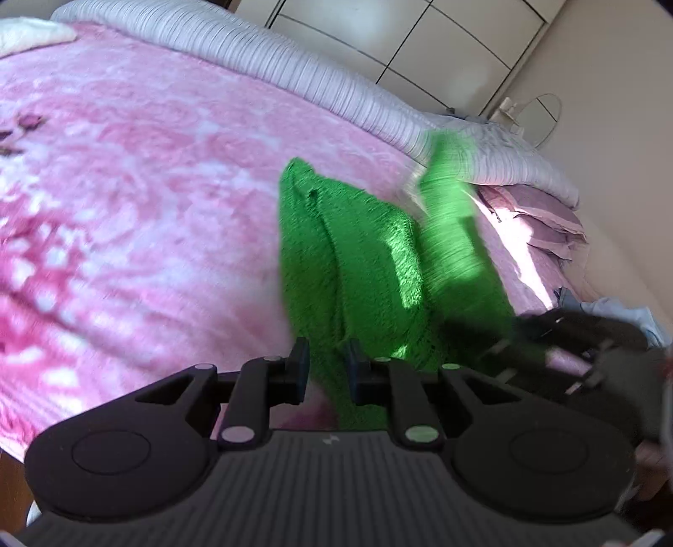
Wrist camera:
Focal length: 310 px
The actual distance between pixel (520,84) and pixel (405,286) is close to 2.21 metres.
Pixel (517,172) sits 0.83 metres from the camera.
Between pixel (133,212) and pixel (517,172), the distance is 1.01 metres.
In this photo, of pixel (479,165) and pixel (133,212), the one closer to the camera is pixel (133,212).
For pixel (405,286) versus pixel (240,66), closer to the camera is pixel (405,286).
Seen from the camera, pixel (520,84) lies at a depth of 1.57 metres.
